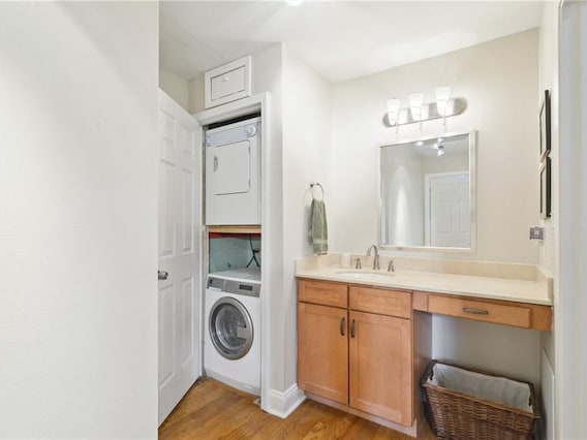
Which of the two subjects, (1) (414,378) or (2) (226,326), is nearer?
(1) (414,378)

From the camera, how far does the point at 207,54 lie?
7.54ft

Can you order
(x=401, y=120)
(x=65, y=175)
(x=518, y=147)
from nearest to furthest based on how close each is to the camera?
1. (x=65, y=175)
2. (x=518, y=147)
3. (x=401, y=120)

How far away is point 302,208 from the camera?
2.32m

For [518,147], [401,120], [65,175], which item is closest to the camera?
[65,175]

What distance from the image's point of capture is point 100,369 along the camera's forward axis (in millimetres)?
992

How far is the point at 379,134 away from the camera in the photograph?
2502 mm

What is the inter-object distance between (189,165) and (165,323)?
1.15 metres

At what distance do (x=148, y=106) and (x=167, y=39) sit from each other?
1.25 m

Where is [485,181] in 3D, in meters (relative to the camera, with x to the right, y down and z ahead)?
(1.33, -0.27, 2.08)

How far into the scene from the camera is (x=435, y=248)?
7.37ft

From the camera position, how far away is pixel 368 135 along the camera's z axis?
8.37 ft

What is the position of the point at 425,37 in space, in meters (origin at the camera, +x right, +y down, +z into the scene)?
(0.88, -1.22, 2.03)

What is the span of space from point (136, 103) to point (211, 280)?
1.69 metres

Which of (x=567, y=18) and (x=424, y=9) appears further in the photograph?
(x=424, y=9)

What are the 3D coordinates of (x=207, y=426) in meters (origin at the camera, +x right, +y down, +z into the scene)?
(-0.54, 1.29, 1.95)

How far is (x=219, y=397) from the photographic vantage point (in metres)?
2.29

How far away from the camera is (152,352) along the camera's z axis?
47.2 inches

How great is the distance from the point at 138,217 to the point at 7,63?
1.77 ft

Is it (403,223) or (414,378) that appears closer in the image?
(414,378)

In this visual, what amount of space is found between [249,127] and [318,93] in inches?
27.0

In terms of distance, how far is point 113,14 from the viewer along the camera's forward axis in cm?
105

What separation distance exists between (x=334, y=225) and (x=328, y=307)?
2.73ft
